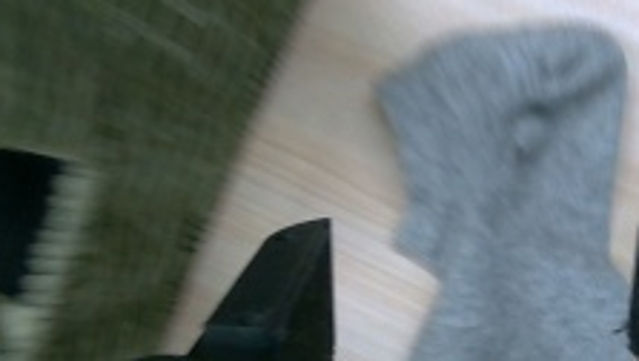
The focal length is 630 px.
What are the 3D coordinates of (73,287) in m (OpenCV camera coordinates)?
(-0.051, 0.023, 0.140)

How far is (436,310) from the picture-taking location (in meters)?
0.181

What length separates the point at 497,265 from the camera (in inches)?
6.92

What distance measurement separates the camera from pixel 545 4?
0.175 metres

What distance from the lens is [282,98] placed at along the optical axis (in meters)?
0.195

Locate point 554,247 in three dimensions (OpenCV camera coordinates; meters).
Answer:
(0.068, 0.019, 0.171)

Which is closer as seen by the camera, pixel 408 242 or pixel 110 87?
pixel 110 87

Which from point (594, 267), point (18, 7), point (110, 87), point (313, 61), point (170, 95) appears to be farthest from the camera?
point (313, 61)

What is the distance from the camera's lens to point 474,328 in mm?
178

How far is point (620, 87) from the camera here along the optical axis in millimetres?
167

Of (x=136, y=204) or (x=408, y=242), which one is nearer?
(x=136, y=204)

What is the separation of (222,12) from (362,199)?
0.218 ft

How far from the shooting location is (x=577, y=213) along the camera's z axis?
170 millimetres

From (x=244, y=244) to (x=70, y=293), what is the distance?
0.213 ft

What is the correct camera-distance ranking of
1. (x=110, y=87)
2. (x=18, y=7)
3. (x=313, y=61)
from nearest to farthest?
(x=18, y=7) < (x=110, y=87) < (x=313, y=61)

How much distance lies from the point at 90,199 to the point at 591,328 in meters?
0.134

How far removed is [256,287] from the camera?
0.269 ft

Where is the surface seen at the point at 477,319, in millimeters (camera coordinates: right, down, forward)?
(47, 41, 178)

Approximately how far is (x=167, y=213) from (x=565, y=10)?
123 mm

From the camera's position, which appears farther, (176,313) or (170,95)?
(176,313)

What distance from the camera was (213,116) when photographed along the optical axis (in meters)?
0.170

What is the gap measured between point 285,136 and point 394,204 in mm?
39
